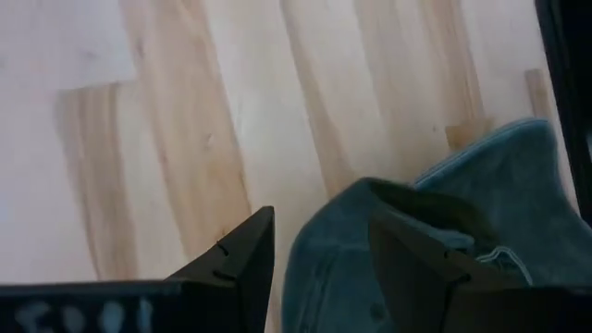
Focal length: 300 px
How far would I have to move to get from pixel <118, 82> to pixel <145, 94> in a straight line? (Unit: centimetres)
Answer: 1.4 cm
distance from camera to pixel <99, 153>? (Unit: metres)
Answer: 0.150 m
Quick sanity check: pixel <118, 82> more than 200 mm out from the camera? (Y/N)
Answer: N
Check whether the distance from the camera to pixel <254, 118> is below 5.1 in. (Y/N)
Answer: N
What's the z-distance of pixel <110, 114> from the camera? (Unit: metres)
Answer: 0.151 m
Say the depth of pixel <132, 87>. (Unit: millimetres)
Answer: 153 mm
